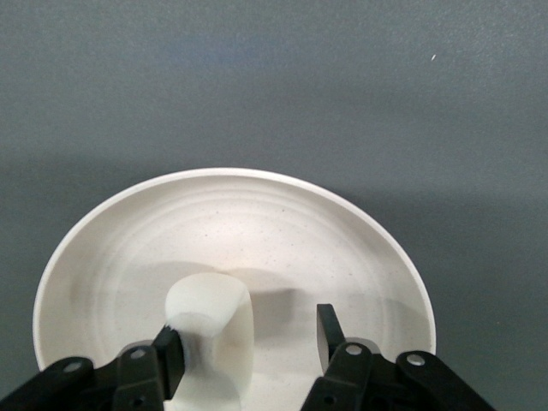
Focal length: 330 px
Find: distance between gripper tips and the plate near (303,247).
49 mm.
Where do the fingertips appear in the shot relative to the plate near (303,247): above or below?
Below.
